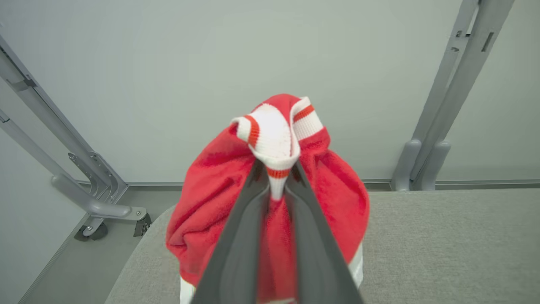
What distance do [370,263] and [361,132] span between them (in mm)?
376

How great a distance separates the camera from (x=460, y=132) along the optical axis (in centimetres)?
49.2

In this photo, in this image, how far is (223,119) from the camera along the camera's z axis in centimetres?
54.8

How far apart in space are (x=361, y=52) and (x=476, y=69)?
23.7 centimetres

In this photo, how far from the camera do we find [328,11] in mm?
367

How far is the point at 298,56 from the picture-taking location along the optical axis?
0.425 metres

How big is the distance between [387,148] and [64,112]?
3.077 feet

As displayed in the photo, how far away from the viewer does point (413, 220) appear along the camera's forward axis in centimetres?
25.2

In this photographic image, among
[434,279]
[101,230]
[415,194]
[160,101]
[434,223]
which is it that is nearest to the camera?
[434,279]

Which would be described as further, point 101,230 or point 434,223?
point 101,230

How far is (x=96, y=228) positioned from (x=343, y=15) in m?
0.926

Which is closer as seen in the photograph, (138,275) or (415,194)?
(138,275)

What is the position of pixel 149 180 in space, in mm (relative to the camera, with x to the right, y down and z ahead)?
(-453, 135, 771)

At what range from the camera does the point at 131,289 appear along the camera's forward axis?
0.240m

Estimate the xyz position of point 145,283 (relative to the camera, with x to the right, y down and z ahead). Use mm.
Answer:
(-150, 168, 240)

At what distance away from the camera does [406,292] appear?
19.2cm

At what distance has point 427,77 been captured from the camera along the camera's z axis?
423mm

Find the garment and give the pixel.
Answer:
(210, 203)
